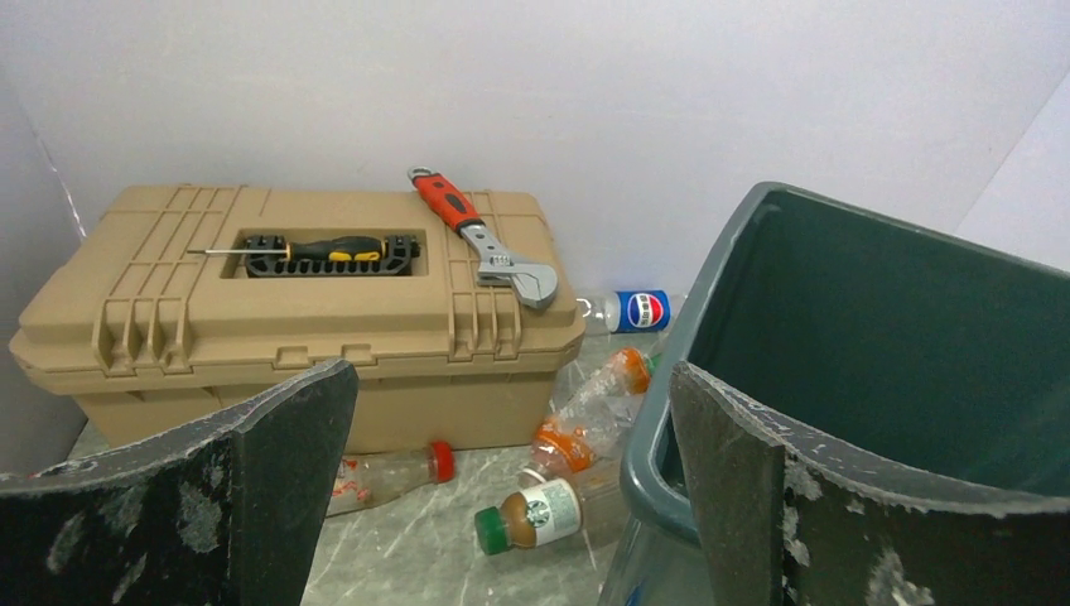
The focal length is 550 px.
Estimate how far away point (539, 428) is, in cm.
57.8
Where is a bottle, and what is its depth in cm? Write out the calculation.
Pixel: (376, 479)
Opposite edges: (383, 454), (393, 498)
Size in pixels = sqrt((393 - 383)^2 + (498 - 454)^2) = 45 px
True size: about 4.4 cm
Depth = focal length * true size / size in pixels = 550 * 4.4 / 45 = 53.8 cm
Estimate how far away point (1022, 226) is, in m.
0.742
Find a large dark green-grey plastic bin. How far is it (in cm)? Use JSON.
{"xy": [852, 308], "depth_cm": 41.6}
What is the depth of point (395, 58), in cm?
56.2
